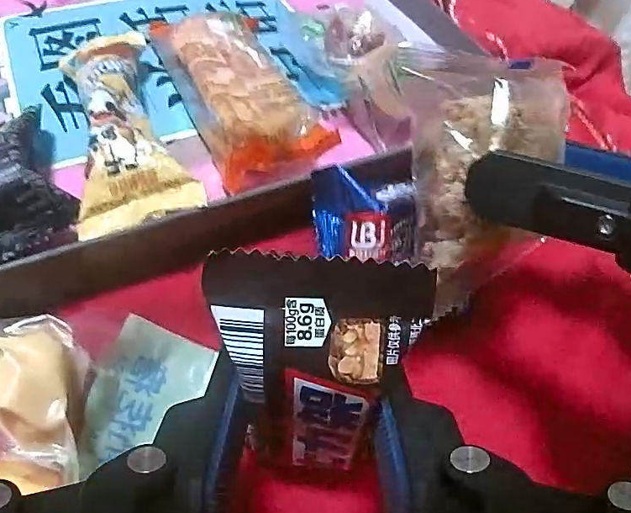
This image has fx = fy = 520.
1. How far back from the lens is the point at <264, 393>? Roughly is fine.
~10 centimeters
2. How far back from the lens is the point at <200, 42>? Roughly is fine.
~20 centimeters
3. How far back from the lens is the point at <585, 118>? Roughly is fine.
~32 centimeters
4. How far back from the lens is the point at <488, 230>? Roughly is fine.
~15 centimeters
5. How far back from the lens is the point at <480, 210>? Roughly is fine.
~14 centimeters
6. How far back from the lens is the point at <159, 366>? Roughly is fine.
~15 centimeters
